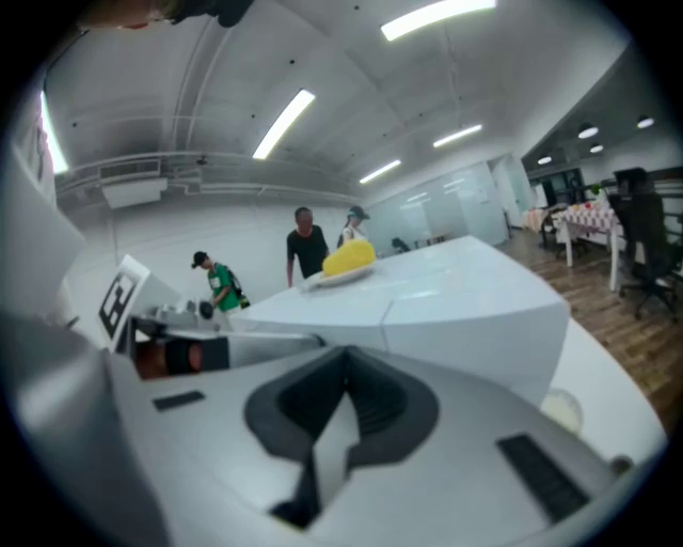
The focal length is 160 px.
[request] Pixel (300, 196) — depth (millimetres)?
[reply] Pixel (300, 196) sits about 3668 mm away.
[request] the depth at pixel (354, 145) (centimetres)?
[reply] That's 372.9 cm.
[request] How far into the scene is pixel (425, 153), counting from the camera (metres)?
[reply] It's roughly 3.970 m from the lens.
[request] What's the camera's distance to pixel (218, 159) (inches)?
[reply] Estimated at 83.0 in.
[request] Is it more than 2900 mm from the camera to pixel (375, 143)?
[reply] Yes
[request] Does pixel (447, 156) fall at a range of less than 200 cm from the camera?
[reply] No
